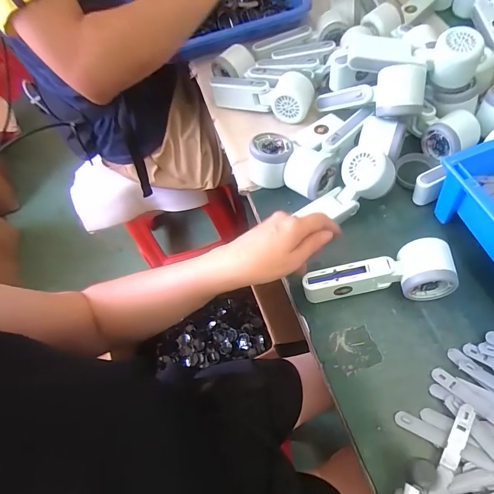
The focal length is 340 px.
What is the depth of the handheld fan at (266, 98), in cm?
53.6
